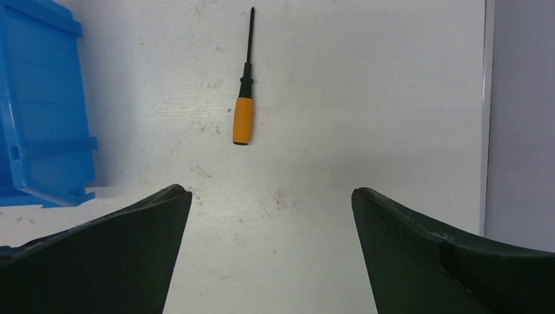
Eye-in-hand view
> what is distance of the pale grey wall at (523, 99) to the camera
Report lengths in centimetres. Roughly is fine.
Around 33 cm.
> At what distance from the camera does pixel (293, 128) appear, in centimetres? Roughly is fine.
That's 35 cm.
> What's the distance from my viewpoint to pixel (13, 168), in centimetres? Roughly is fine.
Close to 25 cm.
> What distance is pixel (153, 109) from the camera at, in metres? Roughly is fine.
0.35 m or so.
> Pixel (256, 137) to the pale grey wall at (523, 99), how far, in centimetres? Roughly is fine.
The distance is about 32 cm.
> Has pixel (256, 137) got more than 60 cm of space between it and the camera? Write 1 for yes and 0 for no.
0
